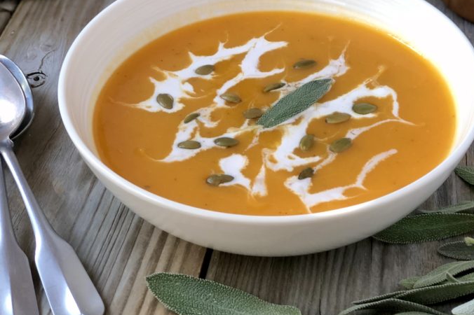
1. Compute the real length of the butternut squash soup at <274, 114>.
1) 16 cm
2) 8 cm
1
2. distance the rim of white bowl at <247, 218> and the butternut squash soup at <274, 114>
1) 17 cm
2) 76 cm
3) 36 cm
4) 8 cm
4
